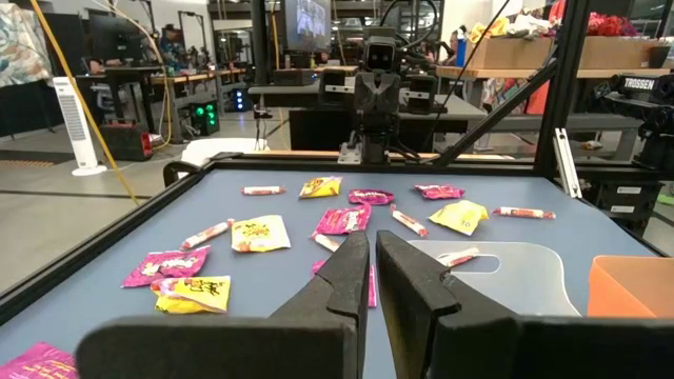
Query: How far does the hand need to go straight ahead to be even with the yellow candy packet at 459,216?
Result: about 36.7 centimetres
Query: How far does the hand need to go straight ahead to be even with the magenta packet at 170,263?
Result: about 25.5 centimetres
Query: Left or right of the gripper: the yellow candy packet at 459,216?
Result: right
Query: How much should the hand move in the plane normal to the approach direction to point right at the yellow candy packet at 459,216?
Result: right: 16.6 centimetres; down: 15.0 centimetres
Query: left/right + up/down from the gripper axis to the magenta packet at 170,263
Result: left: 21.3 centimetres; down: 16.2 centimetres
